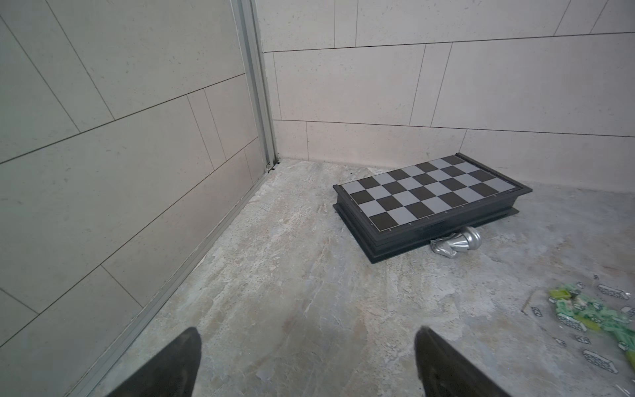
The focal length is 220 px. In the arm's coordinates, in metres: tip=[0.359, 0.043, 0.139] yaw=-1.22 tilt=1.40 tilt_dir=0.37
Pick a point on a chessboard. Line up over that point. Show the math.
Chessboard: pixel (429, 192)
Going straight down, the gripper lands: below the picture
Gap right in the picture ≈ 0.177 m
Gap up in the picture ≈ 0.228 m
Picture right, in the arm's axes = (cos(yaw), sin(yaw)) = (cos(-1.22), sin(-1.22)) = (0.344, -0.939)
Picture up, in the arm's axes = (-sin(yaw), cos(yaw)) = (0.939, 0.344)
Move = gap right × picture right + gap up × picture up = 0.177 × (0.344, -0.939) + 0.228 × (0.939, 0.344) = (0.275, -0.088) m
Target = tip + move = (0.359, 0.043) + (0.275, -0.088) = (0.634, -0.045) m
Distance to move = √(0.275² + (-0.088)²) = 0.289 m
Lined up before moving (within 0.02 m)? 0.289 ≥ 0.02, so no
